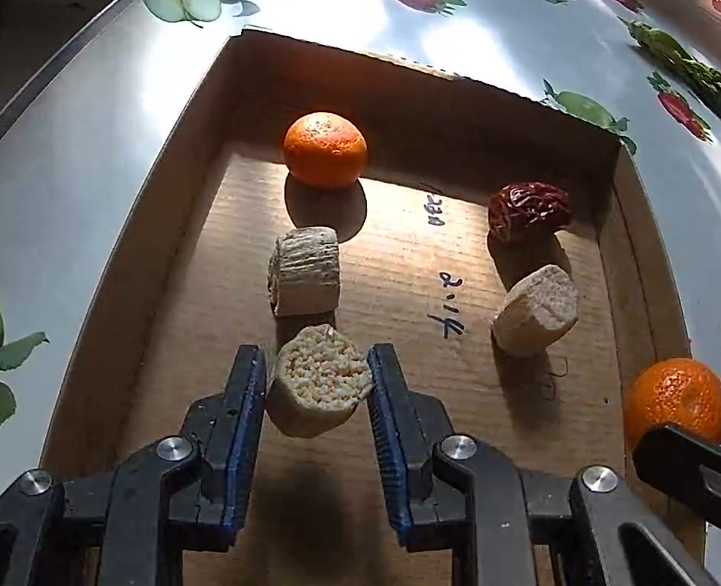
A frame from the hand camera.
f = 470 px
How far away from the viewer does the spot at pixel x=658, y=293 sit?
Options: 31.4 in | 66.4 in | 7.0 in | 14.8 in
7.0 in
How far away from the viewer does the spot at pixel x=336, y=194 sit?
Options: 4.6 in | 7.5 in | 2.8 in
7.5 in
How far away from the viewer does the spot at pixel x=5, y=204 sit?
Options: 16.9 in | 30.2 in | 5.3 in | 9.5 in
5.3 in
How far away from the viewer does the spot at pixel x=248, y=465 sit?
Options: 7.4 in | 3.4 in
3.4 in
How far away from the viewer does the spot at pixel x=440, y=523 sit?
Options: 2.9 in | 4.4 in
2.9 in
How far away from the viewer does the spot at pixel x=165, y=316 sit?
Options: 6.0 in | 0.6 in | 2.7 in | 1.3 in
6.0 in
